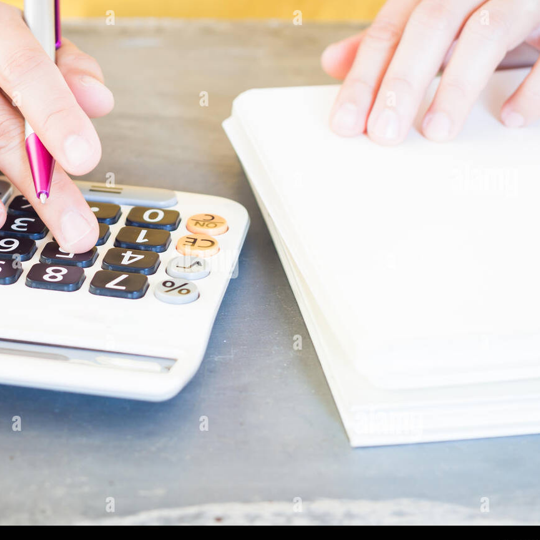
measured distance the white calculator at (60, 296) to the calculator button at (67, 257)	2 centimeters
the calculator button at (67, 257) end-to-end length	2 centimeters
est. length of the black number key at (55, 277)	2 centimeters
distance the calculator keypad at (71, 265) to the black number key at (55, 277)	1 centimeter
